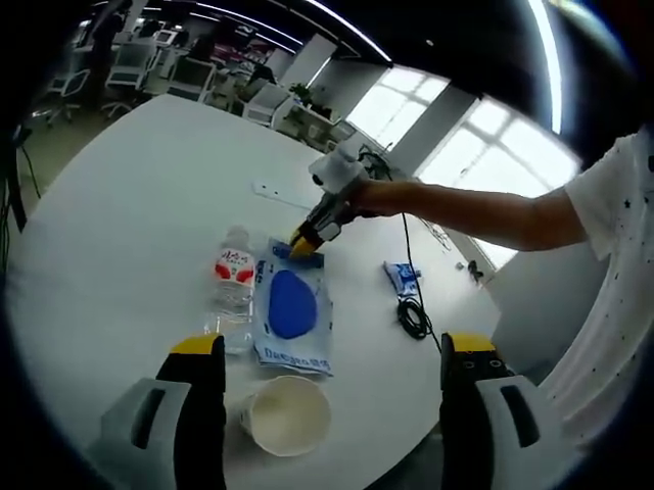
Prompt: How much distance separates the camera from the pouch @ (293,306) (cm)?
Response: Approx. 28.8 centimeters

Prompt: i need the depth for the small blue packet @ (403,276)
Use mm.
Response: Approx. 534 millimeters

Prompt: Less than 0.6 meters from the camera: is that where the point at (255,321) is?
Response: Yes

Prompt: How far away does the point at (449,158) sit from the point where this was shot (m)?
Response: Approx. 2.462 meters

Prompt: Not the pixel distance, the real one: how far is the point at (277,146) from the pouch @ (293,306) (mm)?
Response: Approx. 679 millimeters

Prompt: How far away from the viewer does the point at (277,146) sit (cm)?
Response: Approx. 75.7 centimeters

